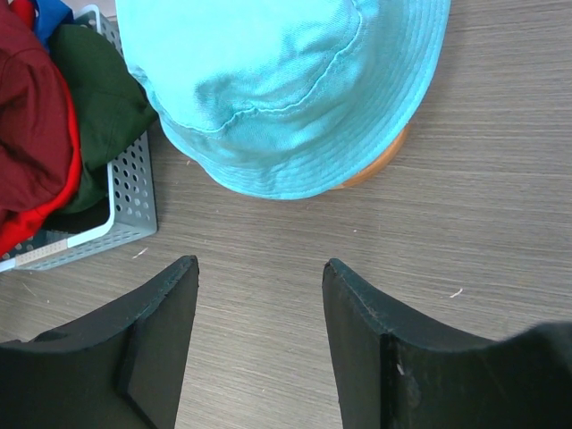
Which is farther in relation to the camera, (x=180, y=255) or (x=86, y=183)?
(x=180, y=255)

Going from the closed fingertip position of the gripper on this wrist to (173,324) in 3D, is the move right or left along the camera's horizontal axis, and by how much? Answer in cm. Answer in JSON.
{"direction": "left", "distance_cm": 2.1}

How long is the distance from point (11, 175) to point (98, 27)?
201 mm

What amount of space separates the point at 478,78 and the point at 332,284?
1.059 ft

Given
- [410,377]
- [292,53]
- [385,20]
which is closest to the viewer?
[410,377]

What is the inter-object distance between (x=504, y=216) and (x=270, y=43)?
0.258 meters

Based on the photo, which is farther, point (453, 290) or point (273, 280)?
point (273, 280)

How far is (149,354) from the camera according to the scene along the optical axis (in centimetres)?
8.6

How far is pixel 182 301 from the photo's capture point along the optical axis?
0.394 ft

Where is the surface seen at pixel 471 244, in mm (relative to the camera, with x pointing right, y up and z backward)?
(158, -26, -337)

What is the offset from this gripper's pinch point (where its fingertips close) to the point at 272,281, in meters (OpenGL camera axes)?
(-0.003, -0.048, -0.243)

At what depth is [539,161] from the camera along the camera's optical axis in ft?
1.094

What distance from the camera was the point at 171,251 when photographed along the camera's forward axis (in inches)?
17.34

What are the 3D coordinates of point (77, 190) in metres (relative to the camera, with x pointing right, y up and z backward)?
(-0.218, 0.025, -0.390)

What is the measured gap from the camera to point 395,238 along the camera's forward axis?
360 mm

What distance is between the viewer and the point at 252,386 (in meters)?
0.374

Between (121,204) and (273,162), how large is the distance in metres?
0.200

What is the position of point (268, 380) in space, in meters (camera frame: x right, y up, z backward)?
(-0.017, -0.161, -0.371)

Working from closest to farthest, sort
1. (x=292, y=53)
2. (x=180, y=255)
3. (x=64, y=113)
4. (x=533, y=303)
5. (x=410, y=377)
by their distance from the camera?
(x=410, y=377) < (x=292, y=53) < (x=533, y=303) < (x=64, y=113) < (x=180, y=255)

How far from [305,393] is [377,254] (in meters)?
0.146

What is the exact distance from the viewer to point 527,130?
341 millimetres

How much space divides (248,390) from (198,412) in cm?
6.1

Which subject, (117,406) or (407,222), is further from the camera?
(407,222)

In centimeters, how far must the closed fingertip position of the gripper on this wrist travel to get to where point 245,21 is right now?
11.5

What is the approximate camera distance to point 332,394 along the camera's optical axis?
1.144ft

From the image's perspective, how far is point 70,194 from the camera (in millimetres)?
383

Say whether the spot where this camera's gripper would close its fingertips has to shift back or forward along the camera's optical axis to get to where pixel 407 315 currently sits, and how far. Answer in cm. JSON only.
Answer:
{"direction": "back", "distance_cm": 5.8}
